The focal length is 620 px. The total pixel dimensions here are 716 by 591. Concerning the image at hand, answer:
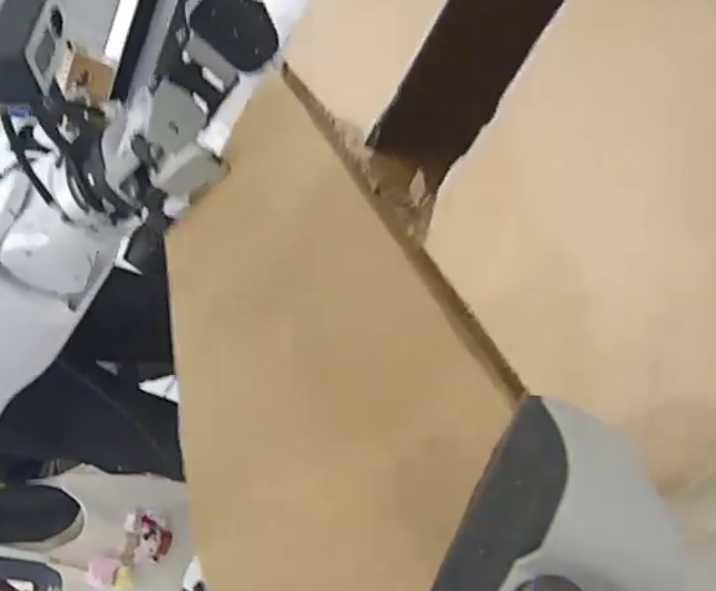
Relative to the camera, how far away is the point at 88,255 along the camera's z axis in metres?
0.48

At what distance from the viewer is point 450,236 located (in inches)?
7.87

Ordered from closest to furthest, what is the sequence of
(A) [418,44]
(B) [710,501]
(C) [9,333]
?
(B) [710,501] < (A) [418,44] < (C) [9,333]

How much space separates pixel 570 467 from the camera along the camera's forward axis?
0.283 ft

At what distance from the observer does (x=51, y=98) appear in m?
0.39

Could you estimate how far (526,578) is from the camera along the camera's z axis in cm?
7.7

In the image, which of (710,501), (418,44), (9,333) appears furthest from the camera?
(9,333)

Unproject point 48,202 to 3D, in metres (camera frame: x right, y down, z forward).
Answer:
(-0.239, -0.070, 0.458)

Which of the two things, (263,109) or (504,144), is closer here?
(504,144)

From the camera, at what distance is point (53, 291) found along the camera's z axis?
1.637 ft

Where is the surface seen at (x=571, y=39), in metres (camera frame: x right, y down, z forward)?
(0.054, -0.064, 0.184)

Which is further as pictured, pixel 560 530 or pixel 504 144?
pixel 504 144

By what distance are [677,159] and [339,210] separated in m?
0.12

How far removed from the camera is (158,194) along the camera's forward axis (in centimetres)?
39.8

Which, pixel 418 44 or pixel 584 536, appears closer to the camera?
pixel 584 536

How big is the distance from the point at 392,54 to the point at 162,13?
70.8 cm

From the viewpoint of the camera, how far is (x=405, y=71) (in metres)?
0.27

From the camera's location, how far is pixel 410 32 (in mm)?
269

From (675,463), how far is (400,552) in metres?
0.07

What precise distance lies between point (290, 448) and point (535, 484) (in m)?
0.14

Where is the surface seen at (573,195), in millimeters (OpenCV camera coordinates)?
(51, -22, 172)

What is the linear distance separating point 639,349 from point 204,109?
34.3 centimetres

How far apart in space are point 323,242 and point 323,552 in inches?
4.68
